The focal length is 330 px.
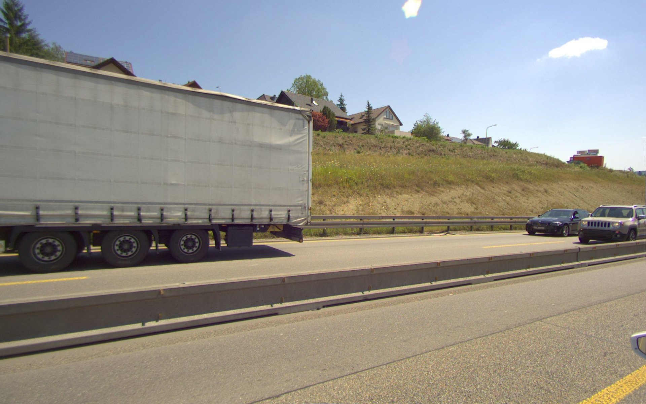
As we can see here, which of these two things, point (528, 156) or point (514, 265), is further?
point (528, 156)

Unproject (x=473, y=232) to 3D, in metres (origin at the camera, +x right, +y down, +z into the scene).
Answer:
(7.78, 1.40, 17.43)

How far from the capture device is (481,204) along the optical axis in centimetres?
2800

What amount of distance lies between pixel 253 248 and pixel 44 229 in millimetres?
4828

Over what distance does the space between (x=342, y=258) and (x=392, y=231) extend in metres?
8.01

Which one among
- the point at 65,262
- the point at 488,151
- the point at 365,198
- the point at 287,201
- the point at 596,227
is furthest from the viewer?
the point at 488,151

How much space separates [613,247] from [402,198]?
1436 cm

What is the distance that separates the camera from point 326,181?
9.66 metres

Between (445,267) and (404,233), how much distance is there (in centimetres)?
952

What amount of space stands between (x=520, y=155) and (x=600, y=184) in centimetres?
1453

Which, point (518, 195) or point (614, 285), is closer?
point (614, 285)

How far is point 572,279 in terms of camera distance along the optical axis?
6666 mm

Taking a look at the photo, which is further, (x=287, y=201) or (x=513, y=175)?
(x=513, y=175)

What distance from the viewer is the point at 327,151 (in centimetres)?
967

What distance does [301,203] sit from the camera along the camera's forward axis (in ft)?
30.6

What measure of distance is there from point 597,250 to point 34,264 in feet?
46.2

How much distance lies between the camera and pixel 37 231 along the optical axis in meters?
6.69

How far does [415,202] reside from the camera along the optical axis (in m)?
24.1

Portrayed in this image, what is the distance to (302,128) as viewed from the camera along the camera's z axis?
9.21 metres

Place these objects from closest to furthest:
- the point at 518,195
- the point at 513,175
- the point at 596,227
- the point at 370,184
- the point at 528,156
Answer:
the point at 596,227, the point at 370,184, the point at 518,195, the point at 513,175, the point at 528,156

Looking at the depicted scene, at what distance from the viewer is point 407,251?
10007mm

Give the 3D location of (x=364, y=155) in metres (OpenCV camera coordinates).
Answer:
(4.91, -6.02, 41.90)

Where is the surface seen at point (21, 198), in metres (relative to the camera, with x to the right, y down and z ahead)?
(-5.73, -0.11, 6.25)
